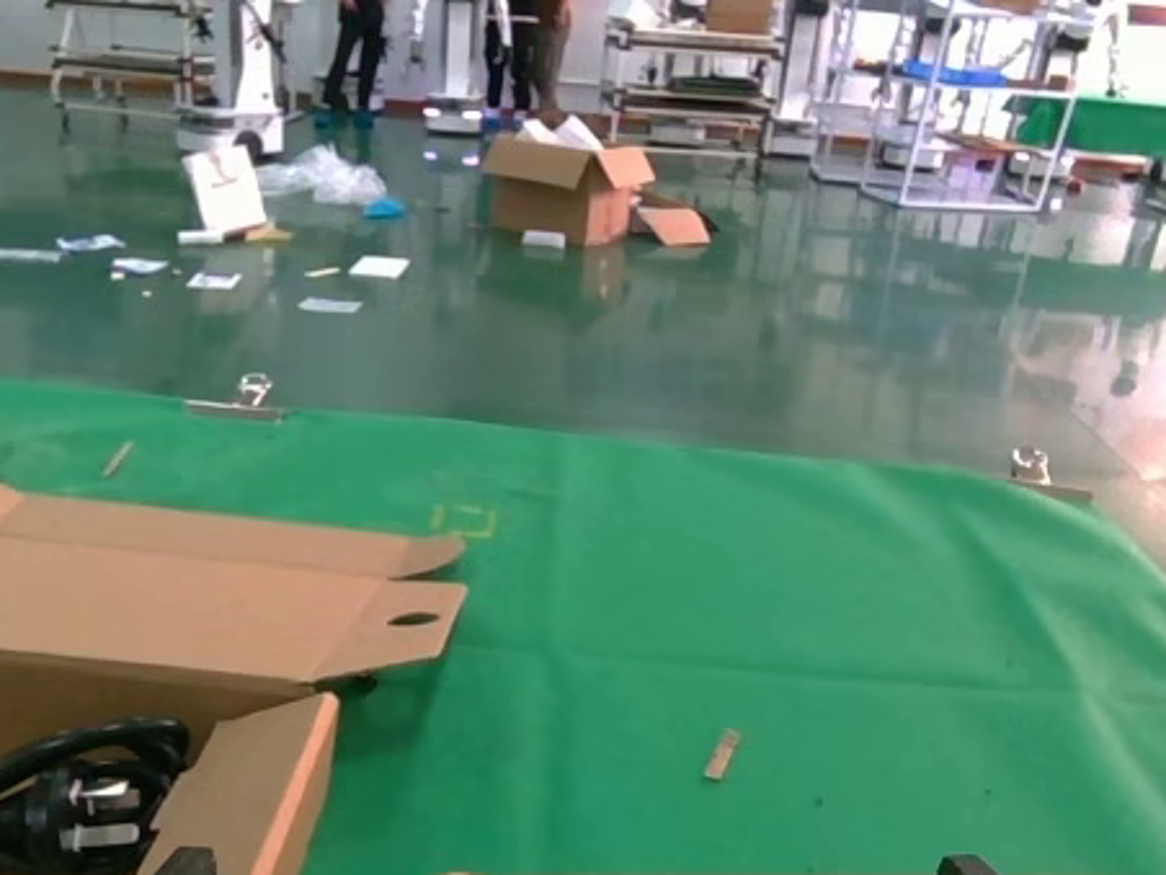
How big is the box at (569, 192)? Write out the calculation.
True span ≈ 56.8 cm
Opposite edges: (494, 186), (630, 198)
Apparent span = √((630 − 494)² + (198 − 186)²) = 137 px
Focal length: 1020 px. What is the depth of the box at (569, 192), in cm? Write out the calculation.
Depth = focal length × true span / apparent span = 1020 × 56.8 / 137 = 422.9 cm
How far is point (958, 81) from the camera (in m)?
4.652
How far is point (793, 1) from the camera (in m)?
5.186
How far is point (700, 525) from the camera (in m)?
0.639
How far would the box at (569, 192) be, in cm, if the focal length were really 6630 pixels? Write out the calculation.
Depth = focal length × true span / apparent span = 6630 × 56.8 / 137 = 2748.8 cm
